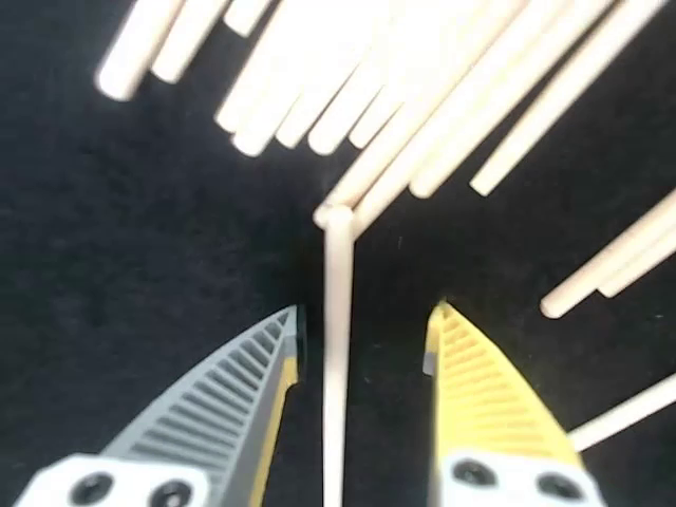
<question>What is the distance between the camera and the point at 156,144? Round it.</question>
<answer>4 inches.</answer>
<question>Less than 2 inches between the lens and the point at 587,92? Write 1 for yes and 0 for no.</question>
<answer>0</answer>
<question>More than 2 inches between the camera and the point at 118,120? Write 1 for yes and 0 for no.</question>
<answer>1</answer>
